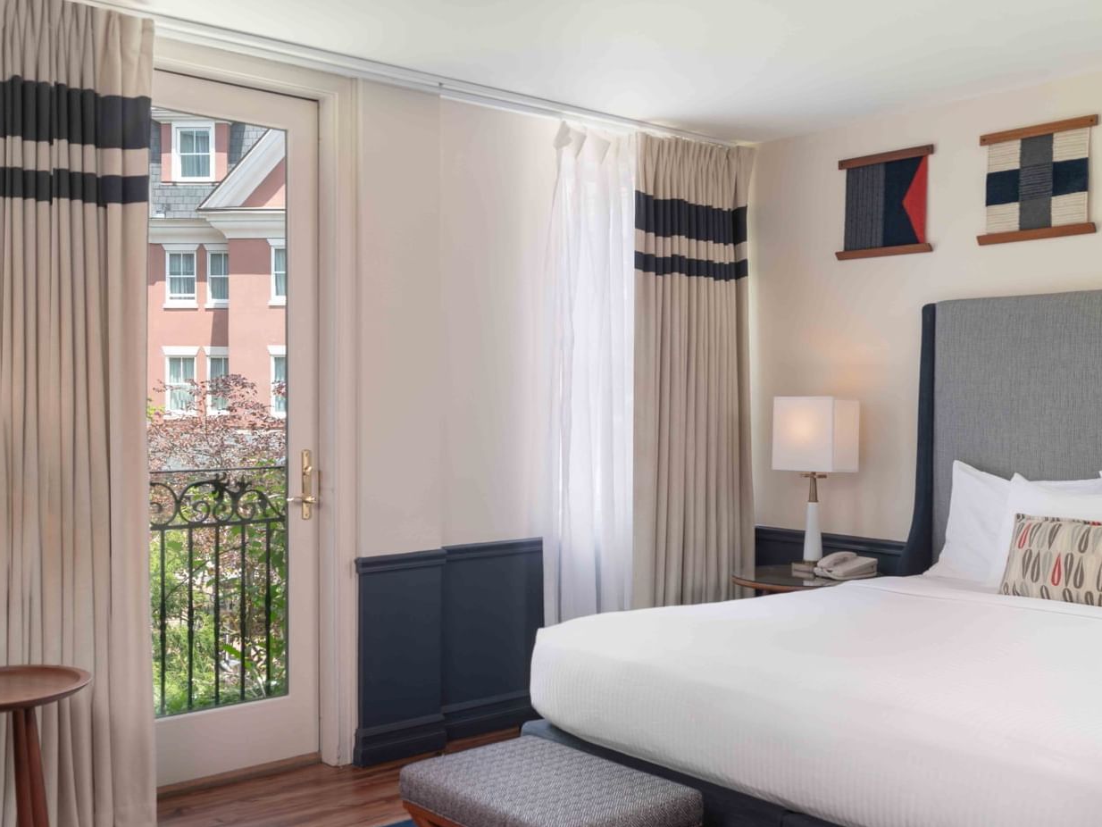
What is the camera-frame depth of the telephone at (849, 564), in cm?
487.9
